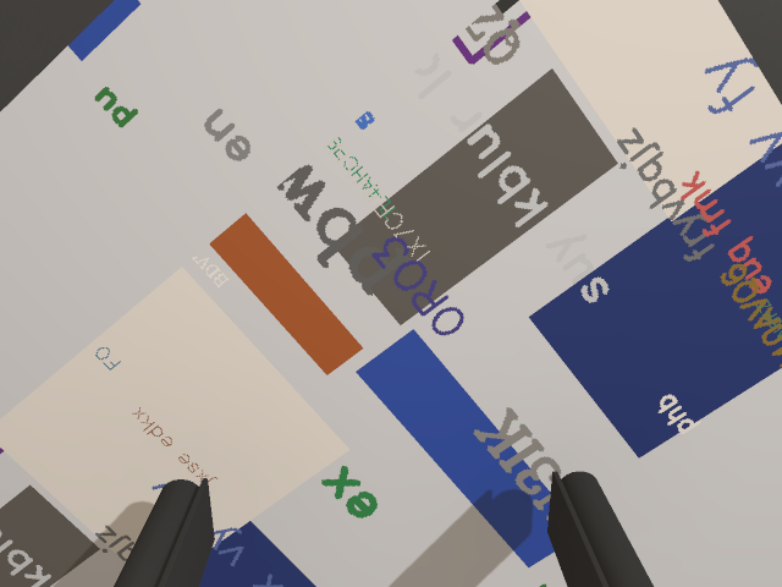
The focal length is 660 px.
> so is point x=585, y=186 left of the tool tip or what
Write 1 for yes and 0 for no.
0
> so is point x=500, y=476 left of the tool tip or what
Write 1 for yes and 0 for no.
0
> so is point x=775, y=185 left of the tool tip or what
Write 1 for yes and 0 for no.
0
